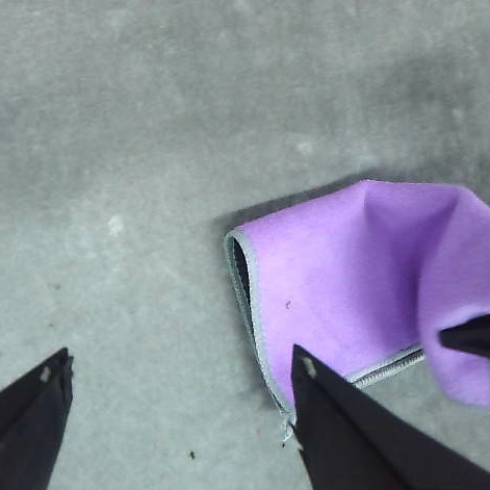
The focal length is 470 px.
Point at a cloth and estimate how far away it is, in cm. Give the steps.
Position in the image: (354, 275)
Opposite edges: (359, 182), (373, 382)
Apparent span = √((373 − 359)² + (382 − 182)²) = 200 px
Real span ≈ 13.0 cm
Distance from the camera = focal length × real span ÷ apparent span = 470 × 13.0 ÷ 200 = 30.6 cm
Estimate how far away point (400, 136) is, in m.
0.319
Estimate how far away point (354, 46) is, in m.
0.303
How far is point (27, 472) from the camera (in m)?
0.092
